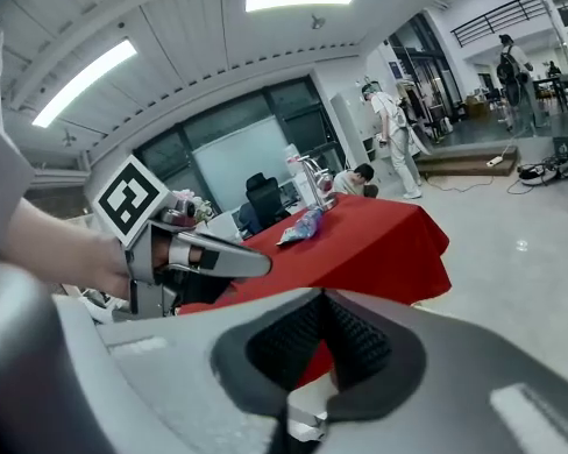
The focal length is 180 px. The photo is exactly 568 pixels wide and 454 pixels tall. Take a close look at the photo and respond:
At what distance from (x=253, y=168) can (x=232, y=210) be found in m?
0.83

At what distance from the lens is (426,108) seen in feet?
8.03

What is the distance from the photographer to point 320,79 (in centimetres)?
248.2

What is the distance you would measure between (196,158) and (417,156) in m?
4.12

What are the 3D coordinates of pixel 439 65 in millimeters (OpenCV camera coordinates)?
(4790, -5208, 2839)

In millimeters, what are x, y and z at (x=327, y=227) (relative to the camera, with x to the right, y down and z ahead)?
(147, 3, 587)

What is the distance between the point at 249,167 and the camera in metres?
3.06

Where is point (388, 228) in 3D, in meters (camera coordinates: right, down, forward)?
(0.257, 0.009, 0.390)

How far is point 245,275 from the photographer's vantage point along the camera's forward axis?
19.3 cm

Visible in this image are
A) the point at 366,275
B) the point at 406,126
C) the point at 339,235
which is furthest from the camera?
the point at 406,126

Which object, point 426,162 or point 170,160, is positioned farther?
point 170,160

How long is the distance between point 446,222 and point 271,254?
163.3 cm

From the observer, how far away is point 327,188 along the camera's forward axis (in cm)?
62.7

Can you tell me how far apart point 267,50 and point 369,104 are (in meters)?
1.92

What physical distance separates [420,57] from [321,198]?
6.42 m

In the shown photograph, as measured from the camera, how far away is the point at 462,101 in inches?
123.33

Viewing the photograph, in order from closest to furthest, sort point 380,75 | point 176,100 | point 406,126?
point 406,126, point 176,100, point 380,75

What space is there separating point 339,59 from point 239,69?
1935 mm

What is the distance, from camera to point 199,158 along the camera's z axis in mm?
2919

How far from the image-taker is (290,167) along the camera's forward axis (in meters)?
2.57

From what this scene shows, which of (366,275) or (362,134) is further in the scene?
(362,134)

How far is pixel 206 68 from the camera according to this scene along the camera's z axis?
6.283 feet
